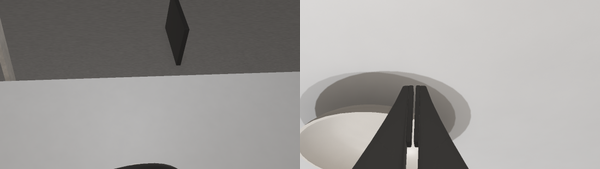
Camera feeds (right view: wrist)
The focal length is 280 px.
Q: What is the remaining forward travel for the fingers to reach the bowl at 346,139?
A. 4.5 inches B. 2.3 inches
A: B.
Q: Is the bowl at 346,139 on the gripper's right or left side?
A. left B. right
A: A.
